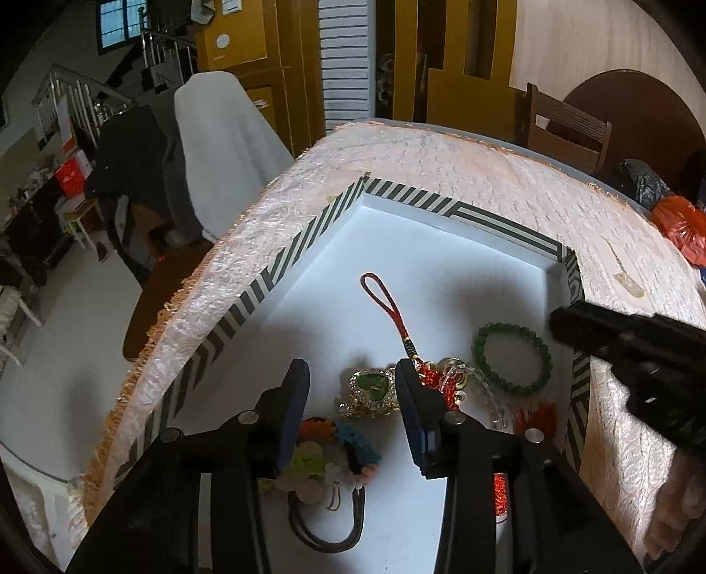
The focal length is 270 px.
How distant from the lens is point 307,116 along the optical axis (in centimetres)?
89.7

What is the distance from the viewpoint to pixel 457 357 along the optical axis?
0.171 metres

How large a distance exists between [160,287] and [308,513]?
0.824 m

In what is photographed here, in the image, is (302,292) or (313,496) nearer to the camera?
(313,496)

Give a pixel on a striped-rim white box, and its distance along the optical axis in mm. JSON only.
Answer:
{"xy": [485, 221], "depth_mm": 225}

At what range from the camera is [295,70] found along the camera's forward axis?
2.399 feet

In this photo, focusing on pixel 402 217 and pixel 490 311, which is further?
pixel 402 217

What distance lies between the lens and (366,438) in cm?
14.0

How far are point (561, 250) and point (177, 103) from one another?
2.830ft

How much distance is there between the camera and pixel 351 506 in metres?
0.115

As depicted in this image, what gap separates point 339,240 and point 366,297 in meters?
0.069

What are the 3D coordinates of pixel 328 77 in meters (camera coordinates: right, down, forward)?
(-0.098, -0.841, 0.792)

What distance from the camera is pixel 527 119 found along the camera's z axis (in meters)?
0.628

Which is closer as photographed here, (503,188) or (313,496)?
(313,496)

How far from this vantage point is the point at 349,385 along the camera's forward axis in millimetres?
162

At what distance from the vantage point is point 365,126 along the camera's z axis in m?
0.480

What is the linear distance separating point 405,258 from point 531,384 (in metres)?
0.146

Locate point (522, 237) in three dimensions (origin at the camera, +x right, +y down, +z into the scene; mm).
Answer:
(157, -55, 213)
